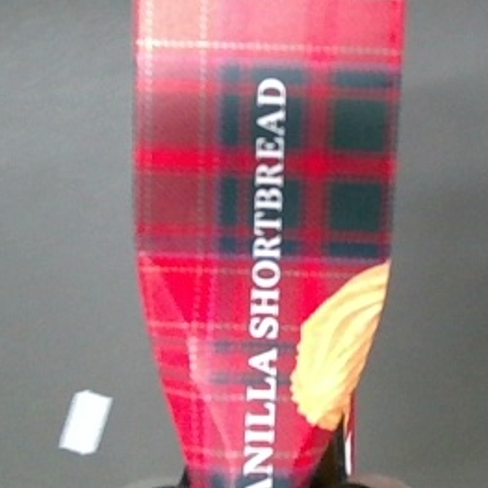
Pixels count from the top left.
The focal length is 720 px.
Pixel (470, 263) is 0 millimeters above the work surface.
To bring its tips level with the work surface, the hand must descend 257 millimeters.
